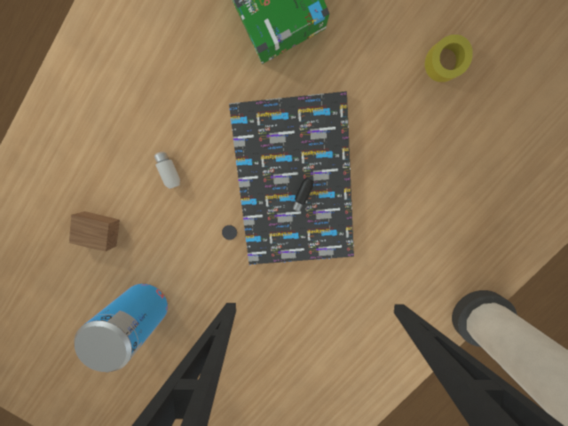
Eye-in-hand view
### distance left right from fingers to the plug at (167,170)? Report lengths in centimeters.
Approximately 17 cm to the left.

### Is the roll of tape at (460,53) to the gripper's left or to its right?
Pretty sure it's right.

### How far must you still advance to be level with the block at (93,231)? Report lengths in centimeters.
28 cm along the approach axis.

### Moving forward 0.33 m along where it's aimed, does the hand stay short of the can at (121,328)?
No.

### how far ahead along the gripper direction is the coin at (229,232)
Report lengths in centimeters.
Approximately 30 cm.

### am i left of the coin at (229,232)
No.

